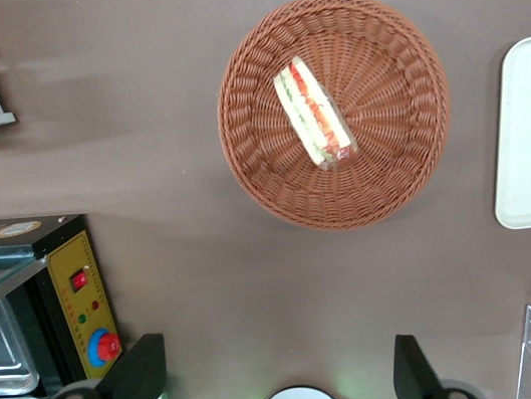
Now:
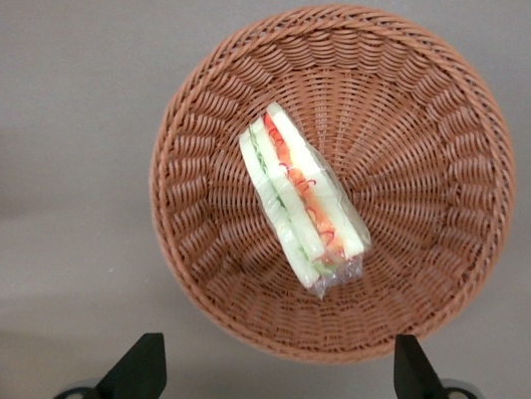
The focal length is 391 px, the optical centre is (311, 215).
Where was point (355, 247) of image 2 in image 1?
[346, 142]
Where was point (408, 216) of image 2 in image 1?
[383, 134]
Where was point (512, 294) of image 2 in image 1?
[455, 191]
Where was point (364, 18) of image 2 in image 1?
[355, 2]
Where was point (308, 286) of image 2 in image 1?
[318, 164]
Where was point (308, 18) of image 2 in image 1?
[320, 2]
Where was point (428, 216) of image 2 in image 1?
[397, 134]
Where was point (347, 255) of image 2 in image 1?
[341, 146]
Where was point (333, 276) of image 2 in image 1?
[332, 160]
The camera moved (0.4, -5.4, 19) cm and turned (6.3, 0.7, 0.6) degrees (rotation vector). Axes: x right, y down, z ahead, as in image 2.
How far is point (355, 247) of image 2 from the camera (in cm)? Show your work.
In image 1: (346, 142)
Lens distortion: small
Without the rotation = (346, 142) rotated by (-6.3, -0.7, -0.6) degrees = (340, 185)
Shift in y = 185 - 247 = -62 px
Pixels from centre = 185 - 215 = -30 px
Depth = (focal length * move down - pixels from centre * move ahead) / shift = (391 * (-5.4) - (-30) * 19) / (-62) = (-2111.4 - (-570)) / (-62) = -1541.4 / (-62) = 24.9 cm
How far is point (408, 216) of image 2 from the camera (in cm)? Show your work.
In image 1: (383, 134)
Lens distortion: small
Without the rotation = (383, 134) rotated by (-6.3, -0.7, -0.6) degrees = (376, 177)
Shift in y = 177 - 216 = -39 px
Pixels from centre = 177 - 215 = -38 px
Depth = (focal length * move down - pixels from centre * move ahead) / shift = (391 * (-5.4) - (-38) * 19) / (-39) = (-2111.4 - (-722)) / (-39) = -1389.4 / (-39) = 35.6 cm
